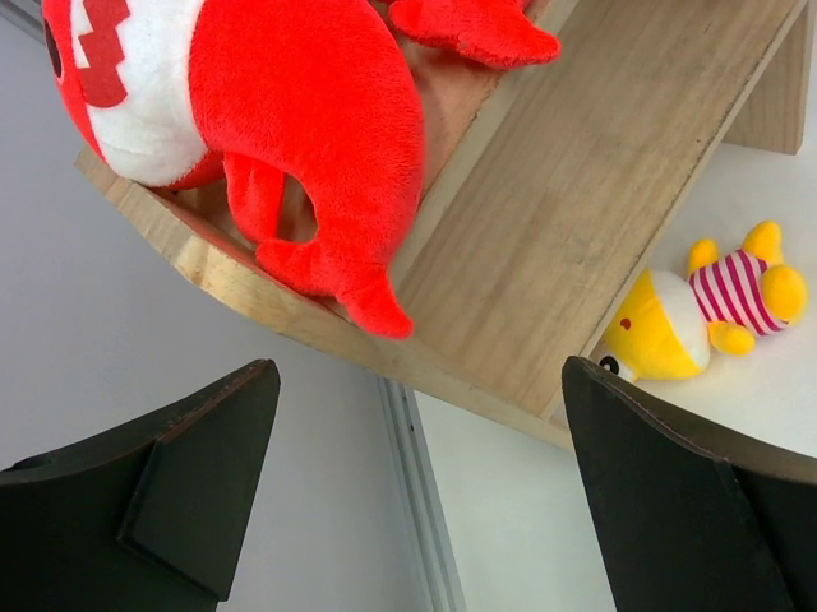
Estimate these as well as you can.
> To group a napkin with the shark @ <281, 102>, which side of the photo, right or left, should it be placed on?
left
> If this image were rotated a full 360 degrees, on which side of the doll @ <709, 306> would the shark @ <281, 102> be, right or left?
left
> Someone ordered these by distance from the lens, farthest first: the shark @ <281, 102>, then the doll @ <709, 306>. Is that correct or wrong?
wrong
